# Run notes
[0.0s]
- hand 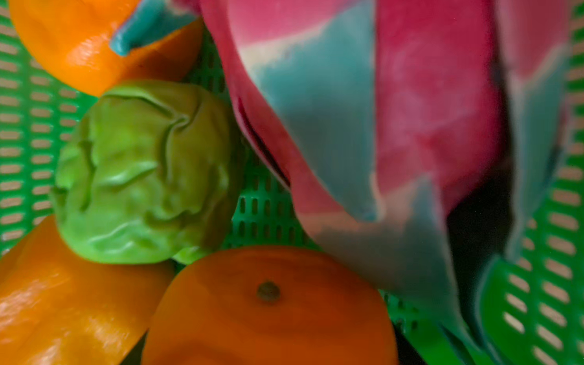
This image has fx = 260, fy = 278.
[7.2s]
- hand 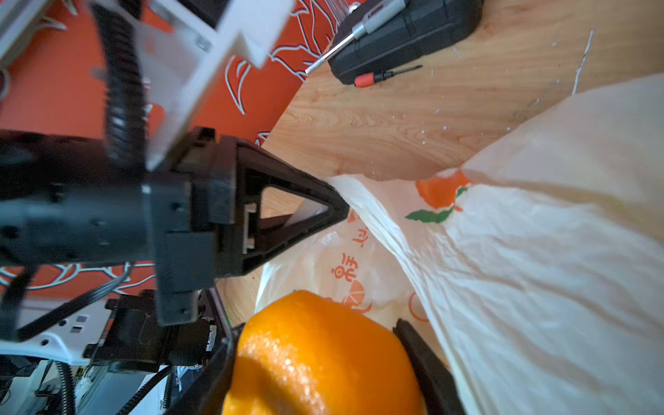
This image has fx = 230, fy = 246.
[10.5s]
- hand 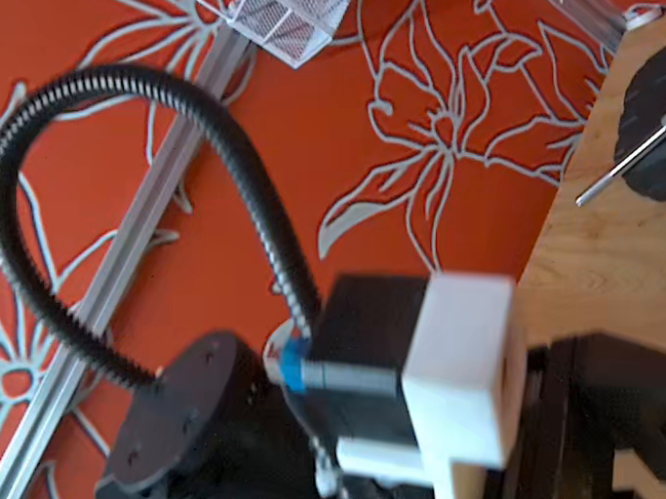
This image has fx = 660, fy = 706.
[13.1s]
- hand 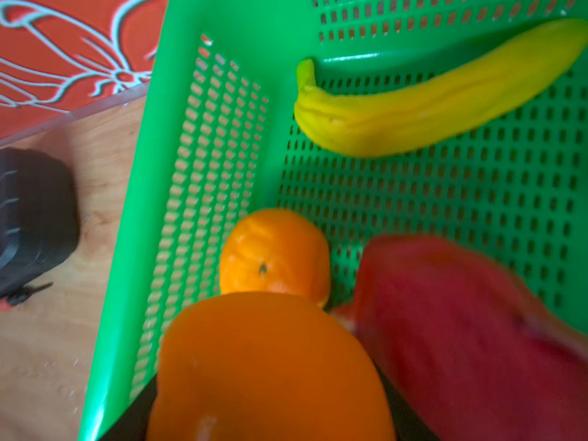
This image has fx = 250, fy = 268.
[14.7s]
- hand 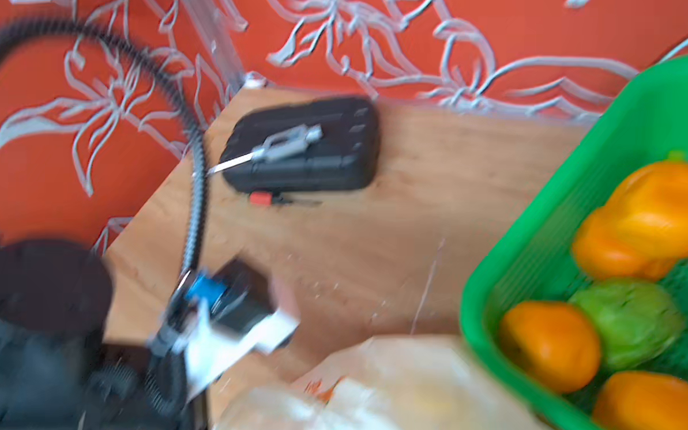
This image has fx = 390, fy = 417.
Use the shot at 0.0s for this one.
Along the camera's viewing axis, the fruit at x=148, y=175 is 7.5 cm out.
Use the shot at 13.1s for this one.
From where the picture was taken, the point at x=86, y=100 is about 32.8 cm away.
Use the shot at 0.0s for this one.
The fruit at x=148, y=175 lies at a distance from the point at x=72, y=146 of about 2.9 cm.
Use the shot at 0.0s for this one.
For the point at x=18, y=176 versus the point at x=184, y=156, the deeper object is the point at x=18, y=176.
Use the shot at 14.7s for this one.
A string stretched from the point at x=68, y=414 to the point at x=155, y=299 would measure 39.6 cm.
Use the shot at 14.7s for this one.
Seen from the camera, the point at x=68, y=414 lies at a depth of 19.4 cm.
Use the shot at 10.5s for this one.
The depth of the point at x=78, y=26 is 70.7 cm.
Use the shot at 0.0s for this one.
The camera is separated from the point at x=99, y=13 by 8.7 cm.
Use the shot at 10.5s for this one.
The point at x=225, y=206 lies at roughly 75.0 cm from the camera.
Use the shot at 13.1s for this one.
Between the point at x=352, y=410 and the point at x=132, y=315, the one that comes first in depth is the point at x=352, y=410.
